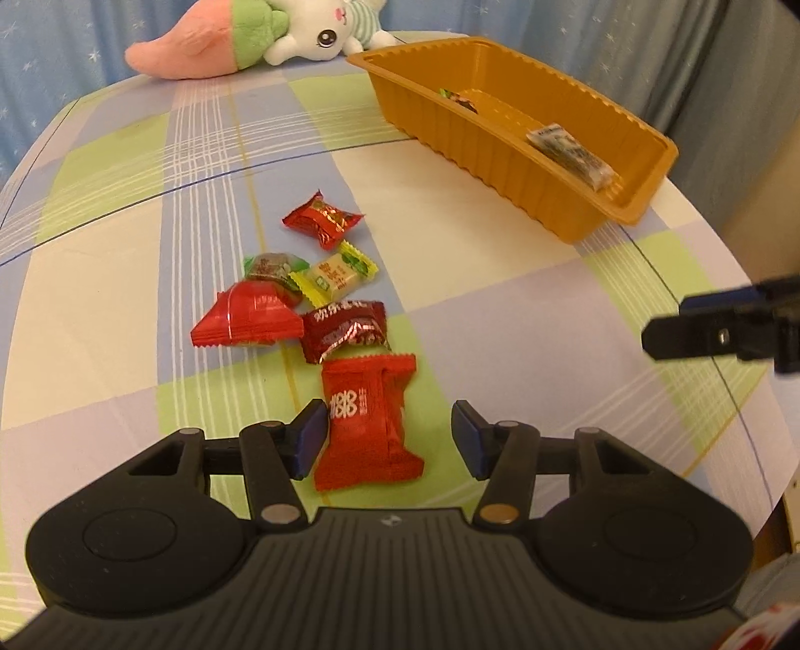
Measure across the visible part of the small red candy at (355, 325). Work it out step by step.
Physical size ≈ 4.7 cm
Edges: (302, 338), (386, 319)
Apparent size = √((386 − 302)² + (338 − 319)²) = 86 px
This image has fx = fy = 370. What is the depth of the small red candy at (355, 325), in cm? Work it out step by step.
Distance = focal length × physical size ÷ apparent size = 370 × 4.7 ÷ 86 = 20.2 cm
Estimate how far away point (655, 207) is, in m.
0.308
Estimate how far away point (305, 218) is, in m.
0.229
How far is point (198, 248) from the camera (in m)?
0.228
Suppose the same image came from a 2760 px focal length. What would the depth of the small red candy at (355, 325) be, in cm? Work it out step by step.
Distance = focal length × physical size ÷ apparent size = 2760 × 4.7 ÷ 86 = 150.8 cm
